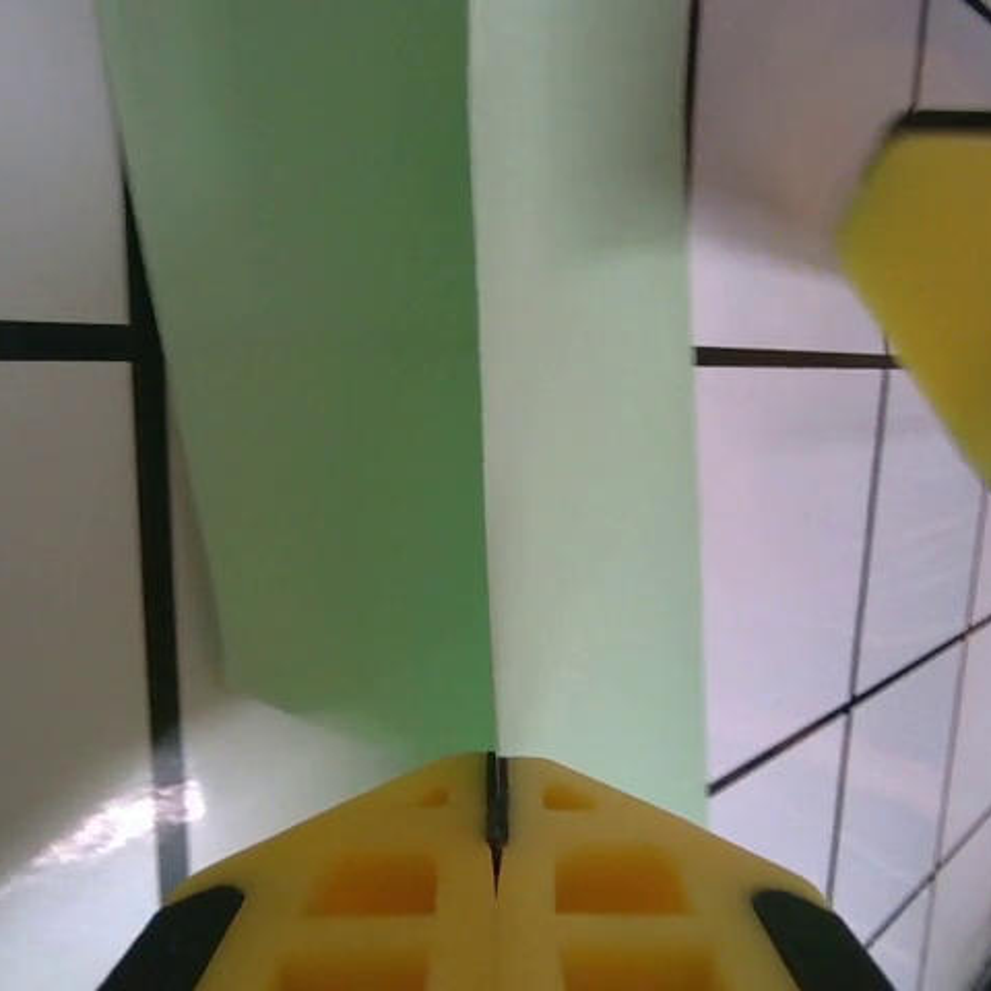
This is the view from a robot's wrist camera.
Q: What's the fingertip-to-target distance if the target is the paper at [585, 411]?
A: It's 71 millimetres.
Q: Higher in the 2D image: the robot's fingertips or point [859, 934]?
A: In the 2D image, the robot's fingertips appear higher than point [859, 934].
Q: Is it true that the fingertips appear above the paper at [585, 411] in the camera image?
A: No.
